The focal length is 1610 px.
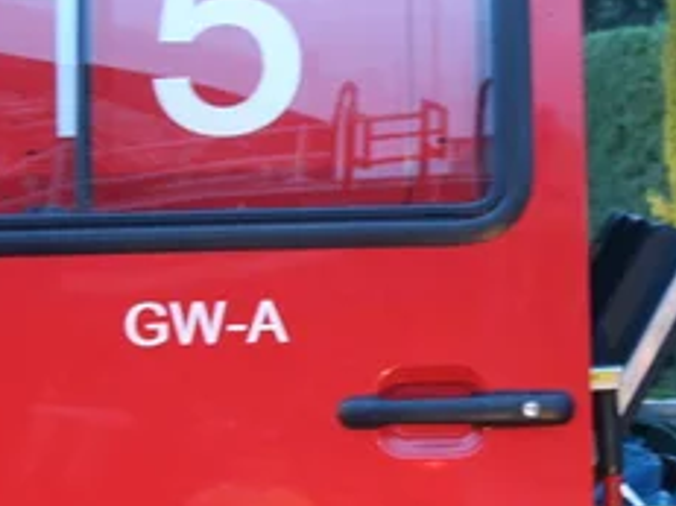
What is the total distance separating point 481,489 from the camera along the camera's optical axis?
2.26 meters

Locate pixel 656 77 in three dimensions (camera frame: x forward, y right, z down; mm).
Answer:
(12191, 2436, -1347)

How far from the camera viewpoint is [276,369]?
90.3 inches

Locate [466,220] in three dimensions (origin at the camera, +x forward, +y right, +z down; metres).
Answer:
(2.28, 0.18, -0.05)

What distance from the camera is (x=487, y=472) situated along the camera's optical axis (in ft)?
7.41

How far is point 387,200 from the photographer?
233 centimetres

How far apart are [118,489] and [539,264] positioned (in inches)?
26.8

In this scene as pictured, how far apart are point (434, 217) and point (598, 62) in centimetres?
1085

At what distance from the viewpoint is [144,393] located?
232 cm

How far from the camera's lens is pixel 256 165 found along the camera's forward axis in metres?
2.37

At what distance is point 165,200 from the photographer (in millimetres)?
2375

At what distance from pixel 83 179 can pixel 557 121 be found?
69cm

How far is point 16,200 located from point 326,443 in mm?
576

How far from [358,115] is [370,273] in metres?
0.24

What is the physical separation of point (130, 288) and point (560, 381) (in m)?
0.63

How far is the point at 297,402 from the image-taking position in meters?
2.29

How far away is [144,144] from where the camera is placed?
7.84 feet

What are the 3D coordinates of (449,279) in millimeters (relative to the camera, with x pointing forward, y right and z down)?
(2277, 158, 37)
